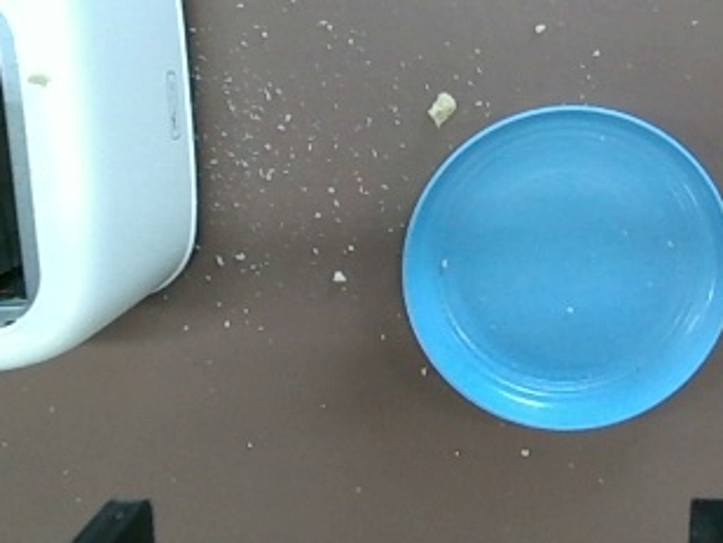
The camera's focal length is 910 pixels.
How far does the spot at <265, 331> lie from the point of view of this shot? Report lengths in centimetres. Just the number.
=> 58
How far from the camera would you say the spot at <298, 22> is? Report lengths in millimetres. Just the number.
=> 533
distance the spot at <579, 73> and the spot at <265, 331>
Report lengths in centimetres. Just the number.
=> 25
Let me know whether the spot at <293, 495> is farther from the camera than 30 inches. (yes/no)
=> no
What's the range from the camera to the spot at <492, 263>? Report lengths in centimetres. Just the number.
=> 55
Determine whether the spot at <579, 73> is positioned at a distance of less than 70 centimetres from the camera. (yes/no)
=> yes
